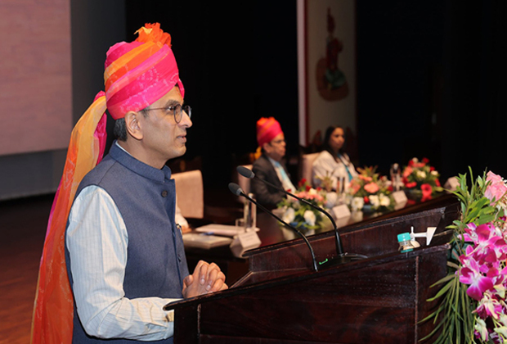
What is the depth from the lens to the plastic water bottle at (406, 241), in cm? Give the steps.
Edge pixels: (402, 233), (407, 252)
True size parallel to the image plane ≈ 3.8 cm
Size in pixels = √((407 − 402)² + (252 − 233)²) = 20 px
Focal length ≈ 610 px
Depth = focal length × true size / size in pixels = 610 × 3.8 / 20 = 115.9 cm
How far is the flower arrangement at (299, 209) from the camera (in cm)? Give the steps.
Edge pixels: (281, 202), (321, 227)
True size parallel to the image plane ≈ 27.3 cm
Size in pixels = √((321 − 281)² + (227 − 202)²) = 47 px
Depth = focal length × true size / size in pixels = 610 × 27.3 / 47 = 354.3 cm
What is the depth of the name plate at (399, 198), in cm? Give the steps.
Edge pixels: (398, 190), (404, 204)
True size parallel to the image plane ≈ 11.0 cm
Size in pixels = √((404 − 398)² + (204 − 190)²) = 15 px
Depth = focal length × true size / size in pixels = 610 × 11.0 / 15 = 447.3 cm
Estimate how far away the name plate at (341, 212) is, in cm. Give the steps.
Edge pixels: (333, 213), (349, 209)
True size parallel to the image plane ≈ 10.4 cm
Size in pixels = √((349 − 333)² + (213 − 209)²) = 16 px
Depth = focal length × true size / size in pixels = 610 × 10.4 / 16 = 396.5 cm
